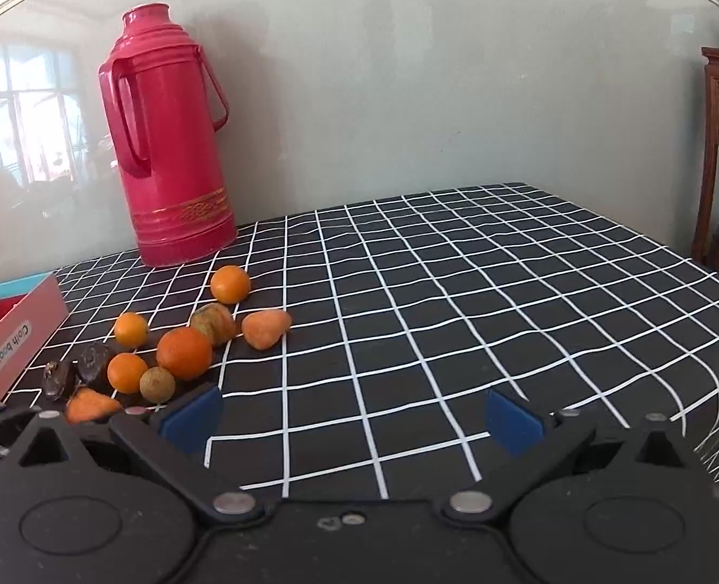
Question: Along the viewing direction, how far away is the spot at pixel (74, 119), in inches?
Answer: About 19.6 in from the camera.

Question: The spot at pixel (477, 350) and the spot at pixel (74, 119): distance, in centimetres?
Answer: Approximately 68.7 cm.

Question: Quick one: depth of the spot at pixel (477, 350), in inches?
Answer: Roughly 10.3 in from the viewpoint.

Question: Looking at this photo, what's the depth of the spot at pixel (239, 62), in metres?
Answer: Roughly 0.523 m from the viewpoint.

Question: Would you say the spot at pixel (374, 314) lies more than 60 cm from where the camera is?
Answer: No

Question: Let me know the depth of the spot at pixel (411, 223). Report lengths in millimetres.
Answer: That's 516 mm.

